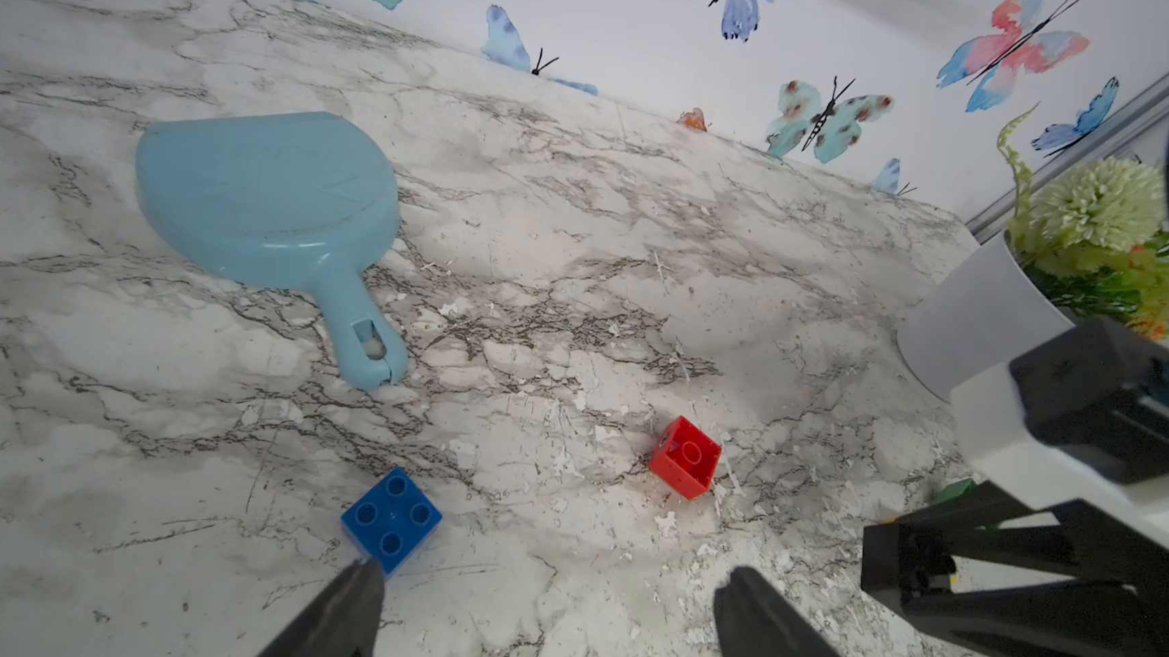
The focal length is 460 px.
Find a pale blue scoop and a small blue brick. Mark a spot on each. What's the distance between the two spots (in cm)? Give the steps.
Pale blue scoop: at (270, 196), depth ~ 26.0 cm
Small blue brick: at (392, 518), depth ~ 20.1 cm
Gap in the image plane ~ 17.3 cm
Depth gap = 26.0 - 20.1 = 5.9 cm
Total distance = sqrt(gap in the image plane**2 + depth gap**2) = sqrt(17.3**2 + 5.9**2) = 18.3 cm
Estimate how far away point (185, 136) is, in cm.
26.6
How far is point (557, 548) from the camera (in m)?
0.24
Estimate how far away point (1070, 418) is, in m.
0.11
